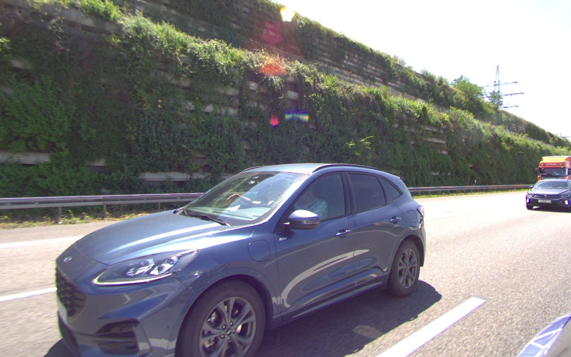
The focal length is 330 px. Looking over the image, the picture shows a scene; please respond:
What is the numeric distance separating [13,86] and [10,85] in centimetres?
10

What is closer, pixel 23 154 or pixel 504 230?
pixel 504 230

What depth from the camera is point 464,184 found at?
39755 millimetres

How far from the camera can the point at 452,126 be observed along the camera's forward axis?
41.0 meters

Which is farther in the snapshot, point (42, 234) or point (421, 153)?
point (421, 153)

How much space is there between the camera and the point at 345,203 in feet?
12.8

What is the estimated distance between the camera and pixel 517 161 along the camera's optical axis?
187 ft

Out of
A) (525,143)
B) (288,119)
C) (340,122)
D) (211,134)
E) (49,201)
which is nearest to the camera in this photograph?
(49,201)

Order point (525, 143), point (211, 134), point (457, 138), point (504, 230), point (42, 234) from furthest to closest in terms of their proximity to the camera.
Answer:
point (525, 143), point (457, 138), point (211, 134), point (504, 230), point (42, 234)

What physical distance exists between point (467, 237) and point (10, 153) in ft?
50.6

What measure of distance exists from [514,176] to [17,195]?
208 feet

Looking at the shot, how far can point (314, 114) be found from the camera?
23764mm

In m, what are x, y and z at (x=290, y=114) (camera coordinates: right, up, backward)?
(0.32, 4.13, -22.15)

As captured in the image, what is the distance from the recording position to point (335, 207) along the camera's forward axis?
3.95 meters

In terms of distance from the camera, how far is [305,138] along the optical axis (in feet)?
75.4

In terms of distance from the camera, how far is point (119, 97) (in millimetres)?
14973

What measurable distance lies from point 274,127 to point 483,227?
13491mm

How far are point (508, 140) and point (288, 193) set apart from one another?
60.1 meters

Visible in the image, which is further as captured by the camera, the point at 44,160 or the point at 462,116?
the point at 462,116

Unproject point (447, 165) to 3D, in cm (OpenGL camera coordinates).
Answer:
(1792, 138, -3734)

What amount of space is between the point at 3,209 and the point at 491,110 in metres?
78.4

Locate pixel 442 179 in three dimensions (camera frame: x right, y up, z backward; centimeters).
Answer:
(1690, -9, -3629)

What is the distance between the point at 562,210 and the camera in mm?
15620
